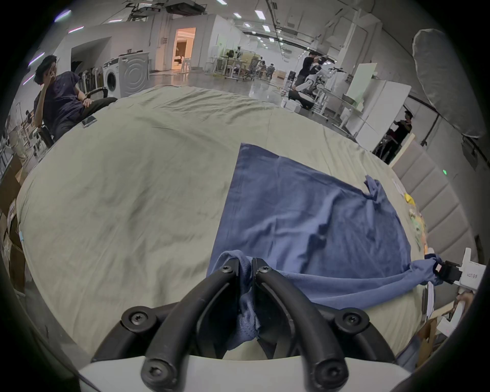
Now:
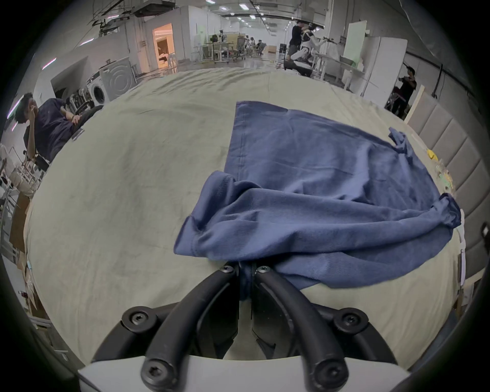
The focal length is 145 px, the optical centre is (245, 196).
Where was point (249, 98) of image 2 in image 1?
[251, 139]
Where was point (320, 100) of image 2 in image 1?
[309, 146]
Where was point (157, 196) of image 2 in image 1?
[175, 211]
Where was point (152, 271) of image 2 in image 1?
[168, 262]
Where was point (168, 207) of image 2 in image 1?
[184, 220]
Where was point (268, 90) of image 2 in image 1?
[268, 131]
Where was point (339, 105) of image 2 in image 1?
[325, 151]
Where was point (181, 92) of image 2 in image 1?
[194, 115]
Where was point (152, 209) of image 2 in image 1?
[171, 219]
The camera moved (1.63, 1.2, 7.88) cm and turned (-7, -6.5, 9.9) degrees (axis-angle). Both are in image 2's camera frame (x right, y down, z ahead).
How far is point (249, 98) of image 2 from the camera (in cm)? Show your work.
In image 1: (251, 139)
Lens distortion: too large to triangulate
Depth ≈ 28.6 cm
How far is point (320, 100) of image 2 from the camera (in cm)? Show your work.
In image 1: (309, 146)
Lens distortion: too large to triangulate
Depth ≈ 33.0 cm
